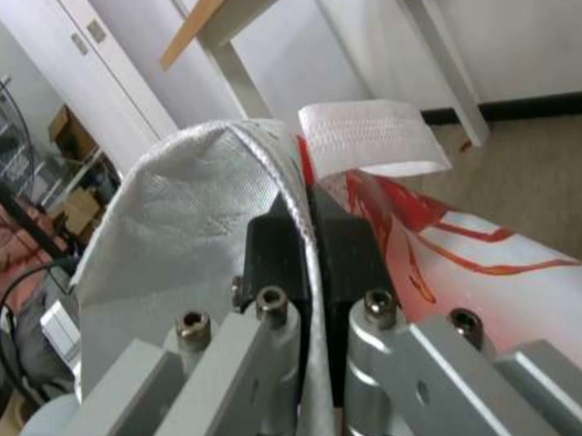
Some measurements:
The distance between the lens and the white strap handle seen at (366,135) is 6.7 in.
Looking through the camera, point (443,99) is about 50.4 in away.
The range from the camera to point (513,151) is 41.7 in.
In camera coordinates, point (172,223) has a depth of 6.3 in.
